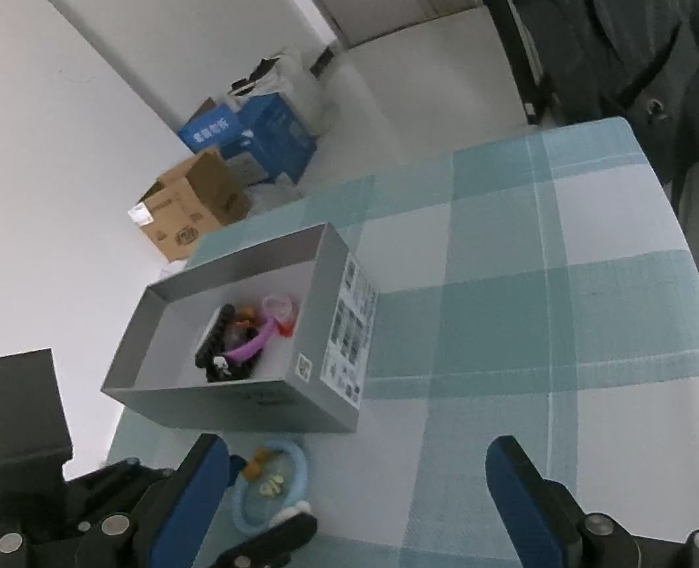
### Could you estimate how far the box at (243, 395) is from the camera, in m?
0.186 meters

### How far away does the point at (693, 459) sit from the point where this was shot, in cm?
10.7 centimeters

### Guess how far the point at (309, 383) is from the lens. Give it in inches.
7.0 inches

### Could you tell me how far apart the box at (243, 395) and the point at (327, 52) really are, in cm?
253.8 centimeters

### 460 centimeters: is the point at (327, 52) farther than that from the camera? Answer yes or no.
no

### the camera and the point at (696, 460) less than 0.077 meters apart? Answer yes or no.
no

